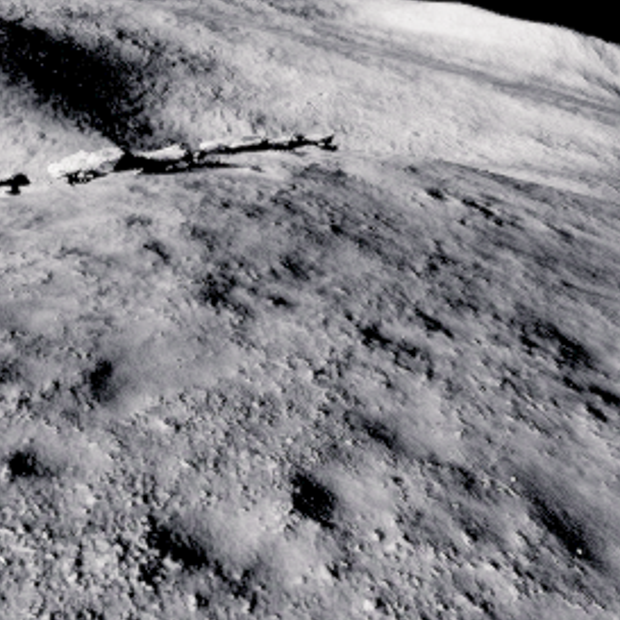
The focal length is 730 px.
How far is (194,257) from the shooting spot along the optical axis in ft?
34.8

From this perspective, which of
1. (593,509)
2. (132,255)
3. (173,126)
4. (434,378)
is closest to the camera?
(593,509)

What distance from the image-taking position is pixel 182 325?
8.48 meters

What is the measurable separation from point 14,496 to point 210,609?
165cm

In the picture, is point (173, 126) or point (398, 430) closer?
point (398, 430)

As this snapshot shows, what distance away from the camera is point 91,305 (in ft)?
28.4

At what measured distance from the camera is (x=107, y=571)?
16.7 feet

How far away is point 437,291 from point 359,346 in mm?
2622

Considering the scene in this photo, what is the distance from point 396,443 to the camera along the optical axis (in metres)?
6.77

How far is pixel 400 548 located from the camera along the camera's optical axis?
18.1ft

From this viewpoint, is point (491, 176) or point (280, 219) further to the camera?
point (491, 176)

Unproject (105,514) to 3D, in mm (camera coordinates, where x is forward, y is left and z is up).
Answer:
(5563, 1265, -1285)

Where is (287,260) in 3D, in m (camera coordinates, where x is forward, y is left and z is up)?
(11.11, 0.25, 0.79)

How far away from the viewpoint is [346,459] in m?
6.46

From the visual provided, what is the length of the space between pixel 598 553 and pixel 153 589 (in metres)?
3.17

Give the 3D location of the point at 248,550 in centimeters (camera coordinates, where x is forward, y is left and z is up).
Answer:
(536, 32, -153)

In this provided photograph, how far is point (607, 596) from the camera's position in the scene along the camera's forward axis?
17.2 feet

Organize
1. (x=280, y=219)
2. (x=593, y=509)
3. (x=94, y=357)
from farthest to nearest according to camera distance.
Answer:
(x=280, y=219) → (x=94, y=357) → (x=593, y=509)

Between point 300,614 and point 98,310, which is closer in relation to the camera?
point 300,614

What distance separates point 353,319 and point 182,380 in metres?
2.64

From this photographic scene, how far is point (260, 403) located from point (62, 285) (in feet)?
10.6

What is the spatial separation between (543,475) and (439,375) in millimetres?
1879

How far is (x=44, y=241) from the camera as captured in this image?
10.7 m
